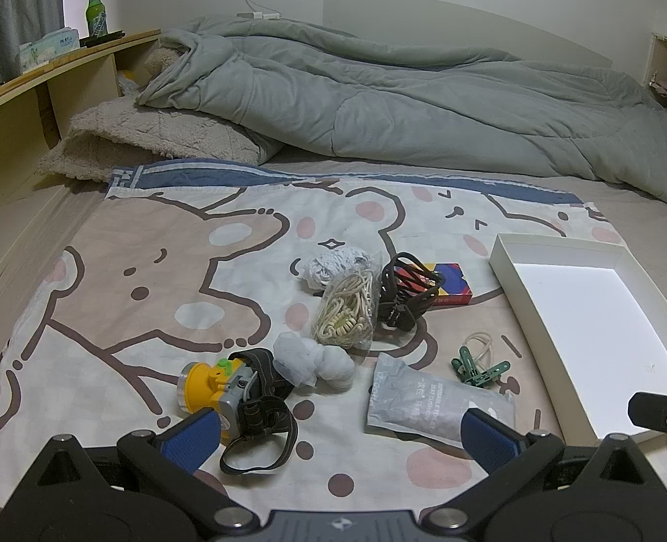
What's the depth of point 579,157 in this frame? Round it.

78 centimeters

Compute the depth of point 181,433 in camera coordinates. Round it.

10 centimeters

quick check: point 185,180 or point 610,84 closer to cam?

point 185,180

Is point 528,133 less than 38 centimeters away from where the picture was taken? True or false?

false

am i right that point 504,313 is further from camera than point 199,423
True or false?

true

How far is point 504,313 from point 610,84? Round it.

119 centimeters

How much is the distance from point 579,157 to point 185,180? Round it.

94 centimeters

